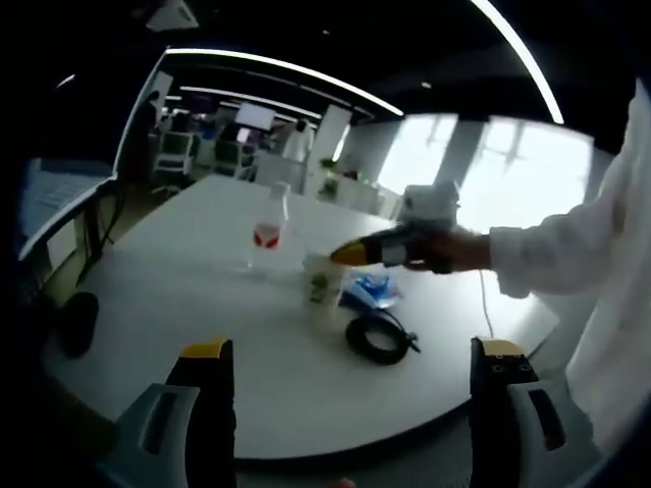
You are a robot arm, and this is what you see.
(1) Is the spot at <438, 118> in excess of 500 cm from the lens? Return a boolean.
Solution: False
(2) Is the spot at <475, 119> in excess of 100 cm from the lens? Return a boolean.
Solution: True
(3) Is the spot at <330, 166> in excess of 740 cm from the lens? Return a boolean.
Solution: False
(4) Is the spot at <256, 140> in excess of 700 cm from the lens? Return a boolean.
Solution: False
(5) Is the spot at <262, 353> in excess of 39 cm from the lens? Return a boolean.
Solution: False
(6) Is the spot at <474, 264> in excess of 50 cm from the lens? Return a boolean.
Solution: False
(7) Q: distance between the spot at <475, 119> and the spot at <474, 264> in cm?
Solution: 354 cm.
